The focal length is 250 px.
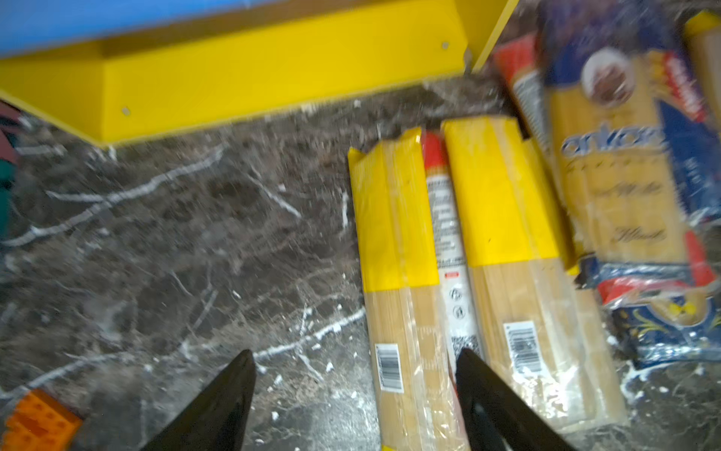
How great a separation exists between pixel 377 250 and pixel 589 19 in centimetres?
29.8

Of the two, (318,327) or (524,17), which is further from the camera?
(524,17)

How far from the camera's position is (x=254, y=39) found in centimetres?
35.2

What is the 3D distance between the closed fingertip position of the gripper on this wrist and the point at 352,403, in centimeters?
20.7

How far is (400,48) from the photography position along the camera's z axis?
33.8cm

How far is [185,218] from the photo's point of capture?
1.014ft

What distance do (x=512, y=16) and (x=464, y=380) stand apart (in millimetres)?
447

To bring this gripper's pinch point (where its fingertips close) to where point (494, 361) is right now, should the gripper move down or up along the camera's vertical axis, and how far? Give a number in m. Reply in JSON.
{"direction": "down", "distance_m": 0.062}

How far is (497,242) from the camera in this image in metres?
0.229

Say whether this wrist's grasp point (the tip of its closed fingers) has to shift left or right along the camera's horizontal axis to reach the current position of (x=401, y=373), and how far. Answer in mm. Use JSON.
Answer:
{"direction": "right", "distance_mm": 44}

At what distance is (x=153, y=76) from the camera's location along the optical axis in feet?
1.130

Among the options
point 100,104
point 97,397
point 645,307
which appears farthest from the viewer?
point 100,104

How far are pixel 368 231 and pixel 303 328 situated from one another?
12.1cm

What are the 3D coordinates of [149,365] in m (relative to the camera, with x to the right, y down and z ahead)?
(-0.221, 0.150, 0.274)

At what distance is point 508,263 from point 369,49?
30.0cm

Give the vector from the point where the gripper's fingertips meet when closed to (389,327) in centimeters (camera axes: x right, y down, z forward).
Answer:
(3.5, 4.7, 14.8)

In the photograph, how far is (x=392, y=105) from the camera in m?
0.330

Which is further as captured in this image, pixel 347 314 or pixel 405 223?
pixel 347 314

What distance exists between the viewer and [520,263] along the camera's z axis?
22.2 centimetres

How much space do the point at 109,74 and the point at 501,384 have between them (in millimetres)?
519

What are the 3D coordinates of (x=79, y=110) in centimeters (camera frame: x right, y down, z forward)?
(-32.9, -12.0, 30.3)

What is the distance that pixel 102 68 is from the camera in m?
0.343

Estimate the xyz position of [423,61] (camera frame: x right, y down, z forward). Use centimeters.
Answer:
(9.1, -19.1, 33.2)

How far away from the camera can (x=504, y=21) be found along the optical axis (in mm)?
271

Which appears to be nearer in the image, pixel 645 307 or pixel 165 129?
pixel 645 307

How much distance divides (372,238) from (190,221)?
223mm

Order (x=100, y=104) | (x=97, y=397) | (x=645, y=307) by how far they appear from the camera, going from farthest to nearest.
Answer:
(x=100, y=104) → (x=97, y=397) → (x=645, y=307)
